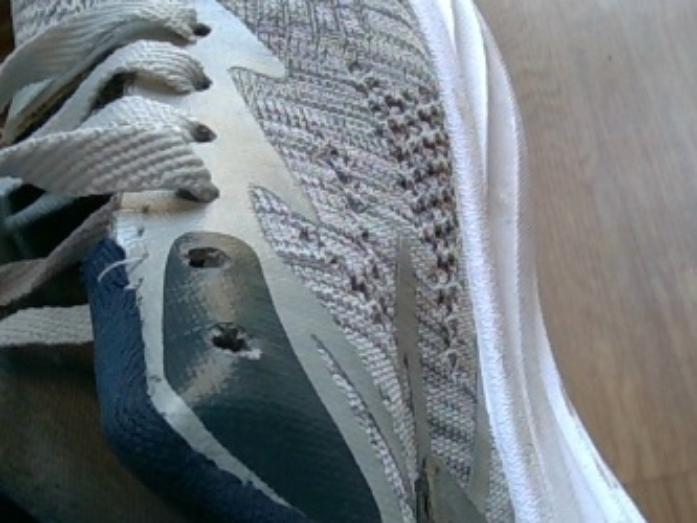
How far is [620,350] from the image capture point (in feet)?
1.84

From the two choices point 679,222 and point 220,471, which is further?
point 679,222

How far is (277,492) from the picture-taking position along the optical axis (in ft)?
0.23

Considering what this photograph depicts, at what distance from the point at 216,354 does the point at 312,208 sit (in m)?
0.04

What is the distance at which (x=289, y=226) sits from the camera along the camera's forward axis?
99mm

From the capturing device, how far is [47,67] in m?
0.13

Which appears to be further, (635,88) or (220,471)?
(635,88)

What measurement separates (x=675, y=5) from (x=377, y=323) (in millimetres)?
663

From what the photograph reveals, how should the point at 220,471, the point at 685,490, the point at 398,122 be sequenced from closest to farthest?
the point at 220,471 < the point at 398,122 < the point at 685,490

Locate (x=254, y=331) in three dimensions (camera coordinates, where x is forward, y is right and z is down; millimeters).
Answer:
(79, -9, 7)

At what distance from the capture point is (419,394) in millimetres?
110

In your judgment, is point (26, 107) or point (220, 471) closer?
point (220, 471)

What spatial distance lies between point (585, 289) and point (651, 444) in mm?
117

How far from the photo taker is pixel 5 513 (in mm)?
106

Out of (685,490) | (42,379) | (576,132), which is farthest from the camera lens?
(576,132)

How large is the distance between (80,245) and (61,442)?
27 millimetres

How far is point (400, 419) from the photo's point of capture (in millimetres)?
89

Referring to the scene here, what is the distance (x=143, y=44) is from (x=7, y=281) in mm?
39

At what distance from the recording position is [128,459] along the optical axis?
6.7 centimetres

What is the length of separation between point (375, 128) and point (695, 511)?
1.484 feet

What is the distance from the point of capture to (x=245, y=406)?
72 millimetres

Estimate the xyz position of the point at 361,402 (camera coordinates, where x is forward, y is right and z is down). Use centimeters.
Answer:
(8.1, 0.1, 1.4)

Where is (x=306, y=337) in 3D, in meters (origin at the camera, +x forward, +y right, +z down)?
(0.082, -0.004, 0.008)
